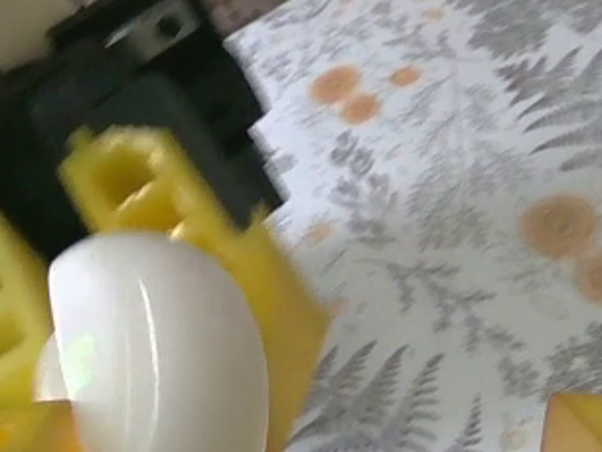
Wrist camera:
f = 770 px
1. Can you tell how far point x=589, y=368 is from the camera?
351 mm
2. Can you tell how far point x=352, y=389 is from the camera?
396 mm
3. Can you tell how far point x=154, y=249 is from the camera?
103 mm
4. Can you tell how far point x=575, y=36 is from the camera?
485 mm
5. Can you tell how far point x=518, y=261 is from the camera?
400 mm
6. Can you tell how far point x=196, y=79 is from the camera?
175 mm
